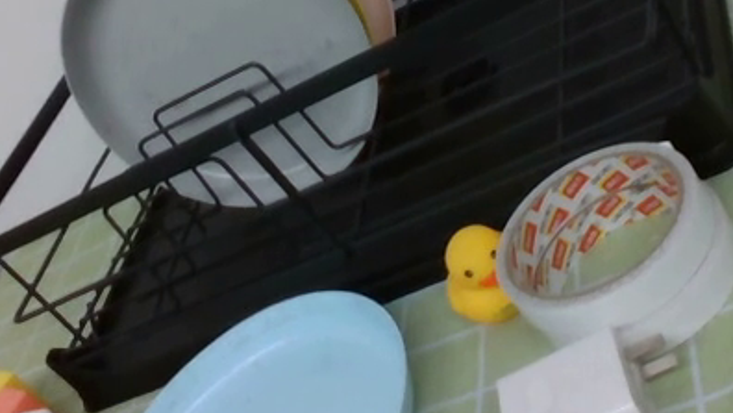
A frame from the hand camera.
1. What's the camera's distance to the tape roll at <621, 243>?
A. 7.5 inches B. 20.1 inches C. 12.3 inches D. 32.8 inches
B
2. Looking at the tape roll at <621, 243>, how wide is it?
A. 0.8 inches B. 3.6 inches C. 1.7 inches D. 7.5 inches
B
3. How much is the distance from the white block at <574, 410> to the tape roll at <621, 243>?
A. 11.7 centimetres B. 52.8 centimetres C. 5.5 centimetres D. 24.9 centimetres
A
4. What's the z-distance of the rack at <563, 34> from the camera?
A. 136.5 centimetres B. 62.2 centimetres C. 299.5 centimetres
B
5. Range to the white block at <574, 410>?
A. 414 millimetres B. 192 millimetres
A
